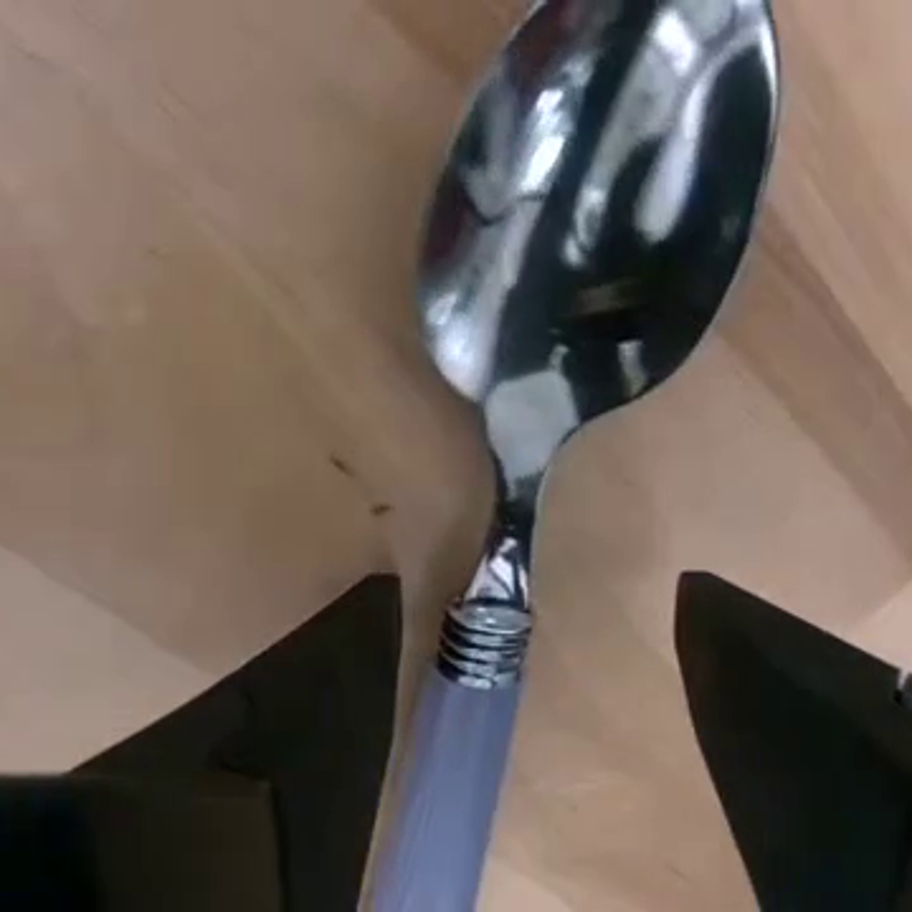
finger-to-silver spoon gap	5.9 centimetres
